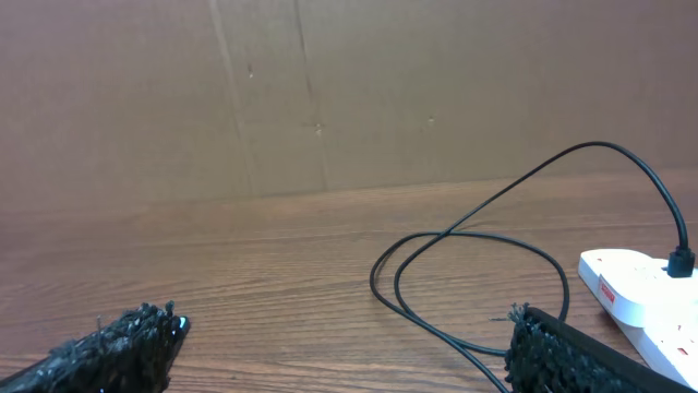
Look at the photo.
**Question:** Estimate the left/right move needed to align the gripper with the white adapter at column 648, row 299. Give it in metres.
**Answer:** It's 0.222 metres right.

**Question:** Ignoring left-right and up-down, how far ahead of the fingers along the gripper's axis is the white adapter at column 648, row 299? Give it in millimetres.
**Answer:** About 133 millimetres.

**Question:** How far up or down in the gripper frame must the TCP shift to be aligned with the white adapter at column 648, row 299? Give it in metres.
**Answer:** You'd move 0.106 metres down.

